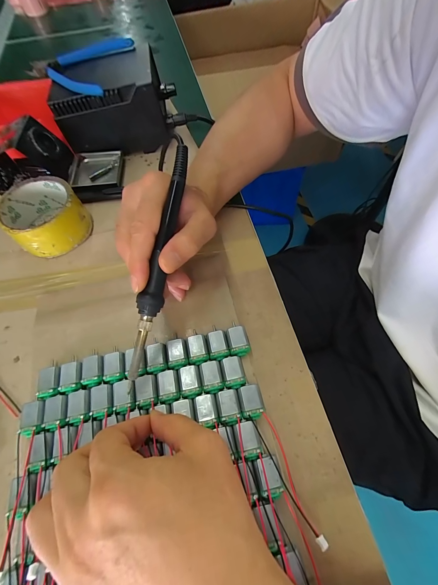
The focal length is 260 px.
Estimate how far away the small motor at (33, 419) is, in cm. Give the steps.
Edges: (33, 401), (29, 437)
Real size across the view: about 3.2 cm
Size in the image = sqrt((33 - 29)^2 + (437 - 401)^2) = 36 px
Depth = focal length * real size / size in the image = 260 * 3.2 / 36 = 23.1 cm
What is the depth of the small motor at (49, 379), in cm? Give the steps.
Edges: (53, 363), (51, 396)
Real size across the view: about 3.1 cm
Size in the image = sqrt((53 - 51)^2 + (396 - 363)^2) = 33 px
Depth = focal length * real size / size in the image = 260 * 3.1 / 33 = 24.4 cm
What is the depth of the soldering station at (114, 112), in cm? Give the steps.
Edges: (48, 95), (175, 95)
Real size across the view: about 18.8 cm
Size in the image = 175 - 48 = 127 px
Depth = focal length * real size / size in the image = 260 * 18.8 / 127 = 38.5 cm
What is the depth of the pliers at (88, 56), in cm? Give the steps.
Edges: (47, 76), (135, 44)
Real size across the view: about 12.5 cm
Size in the image = sqrt((135 - 47)^2 + (76 - 44)^2) = 94 px
Depth = focal length * real size / size in the image = 260 * 12.5 / 94 = 34.6 cm
